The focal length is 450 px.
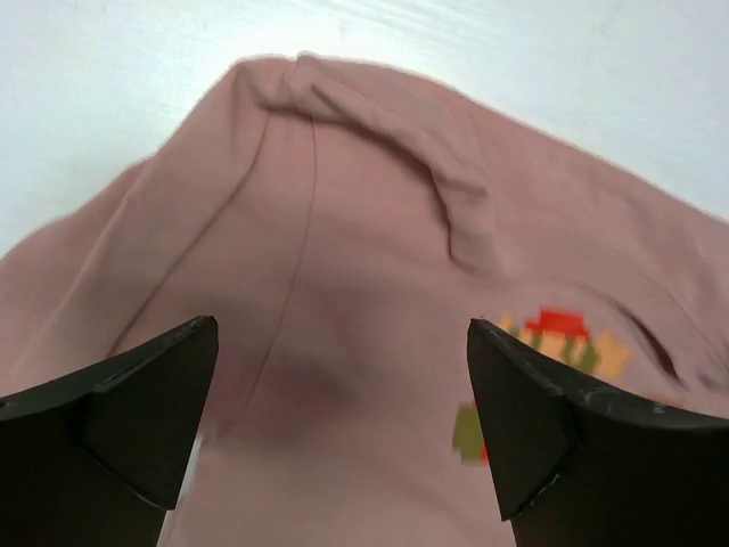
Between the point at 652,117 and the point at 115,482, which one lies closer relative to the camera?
the point at 115,482

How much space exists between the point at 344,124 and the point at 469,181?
70 mm

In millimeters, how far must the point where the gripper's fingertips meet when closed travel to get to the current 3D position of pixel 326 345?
86

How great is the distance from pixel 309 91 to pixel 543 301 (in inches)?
6.53

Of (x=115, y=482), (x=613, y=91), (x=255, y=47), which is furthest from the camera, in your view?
(x=613, y=91)

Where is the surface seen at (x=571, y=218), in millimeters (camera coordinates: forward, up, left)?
(241, 32, -117)

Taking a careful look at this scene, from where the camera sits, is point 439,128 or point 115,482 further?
point 439,128

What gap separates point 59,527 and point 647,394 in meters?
0.299

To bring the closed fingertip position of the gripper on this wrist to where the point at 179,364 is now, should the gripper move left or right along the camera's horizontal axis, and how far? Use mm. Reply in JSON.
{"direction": "left", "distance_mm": 42}

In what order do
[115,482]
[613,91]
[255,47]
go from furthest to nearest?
[613,91] > [255,47] > [115,482]

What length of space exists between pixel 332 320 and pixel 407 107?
0.369ft

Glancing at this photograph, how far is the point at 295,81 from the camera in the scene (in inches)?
8.22

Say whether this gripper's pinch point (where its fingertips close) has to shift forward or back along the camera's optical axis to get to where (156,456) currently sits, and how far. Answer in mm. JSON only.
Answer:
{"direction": "back", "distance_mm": 43}

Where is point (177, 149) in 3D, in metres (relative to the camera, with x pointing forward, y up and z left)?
(0.207, 0.059, 0.083)

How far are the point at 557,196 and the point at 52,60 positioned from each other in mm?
250

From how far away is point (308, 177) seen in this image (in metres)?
0.218

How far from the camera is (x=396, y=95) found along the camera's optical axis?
21.6cm

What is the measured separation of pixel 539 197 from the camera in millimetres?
236

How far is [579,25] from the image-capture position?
8.79 inches

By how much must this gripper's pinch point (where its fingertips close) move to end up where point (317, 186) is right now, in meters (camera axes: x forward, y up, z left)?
(0.069, 0.061, 0.014)

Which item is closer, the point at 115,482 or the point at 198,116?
the point at 115,482

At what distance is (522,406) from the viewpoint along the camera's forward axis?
9.9cm

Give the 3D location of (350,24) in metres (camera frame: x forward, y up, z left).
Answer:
(0.208, 0.119, 0.003)

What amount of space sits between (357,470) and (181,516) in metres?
0.098

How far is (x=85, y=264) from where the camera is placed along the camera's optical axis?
0.688 feet

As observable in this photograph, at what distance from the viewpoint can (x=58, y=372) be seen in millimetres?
214

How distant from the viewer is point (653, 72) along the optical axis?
233 millimetres
